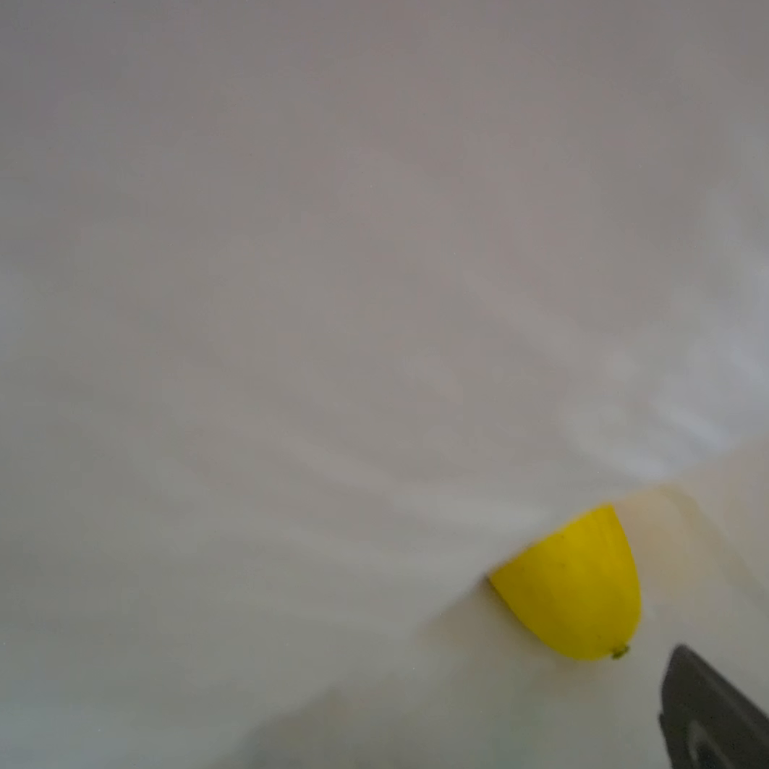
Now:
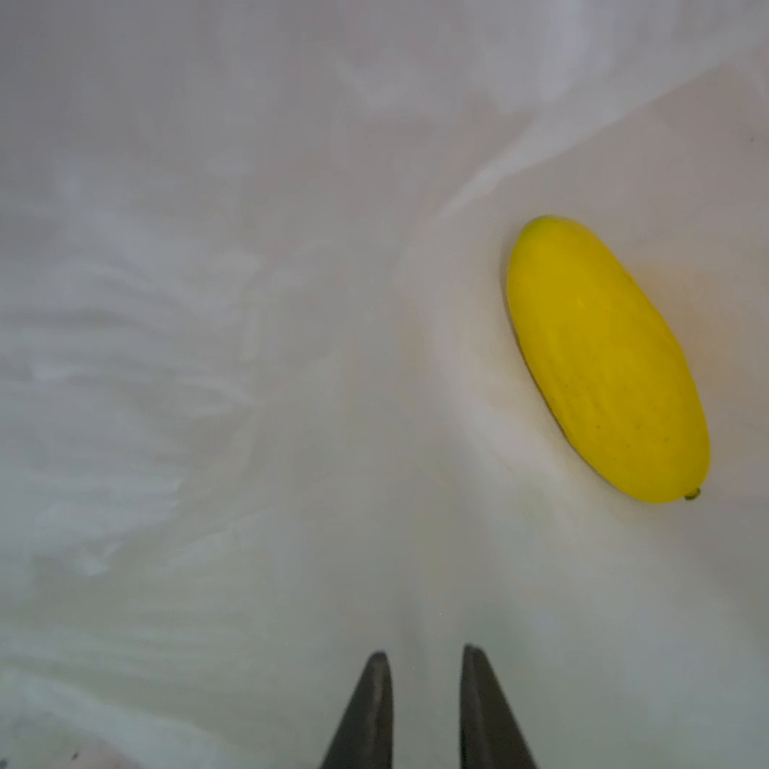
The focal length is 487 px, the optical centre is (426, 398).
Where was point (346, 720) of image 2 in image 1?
on the gripper
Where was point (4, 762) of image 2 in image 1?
out of view
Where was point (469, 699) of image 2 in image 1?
on the gripper
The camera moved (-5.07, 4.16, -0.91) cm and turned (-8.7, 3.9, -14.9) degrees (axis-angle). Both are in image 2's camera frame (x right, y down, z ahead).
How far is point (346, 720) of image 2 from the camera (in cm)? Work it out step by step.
Match in image 1: it moves with the camera, so can't triangulate
Estimated depth ≈ 7.6 cm
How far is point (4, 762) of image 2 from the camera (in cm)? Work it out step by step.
Match in image 1: out of view, so can't triangulate
Estimated depth ≈ 10.2 cm
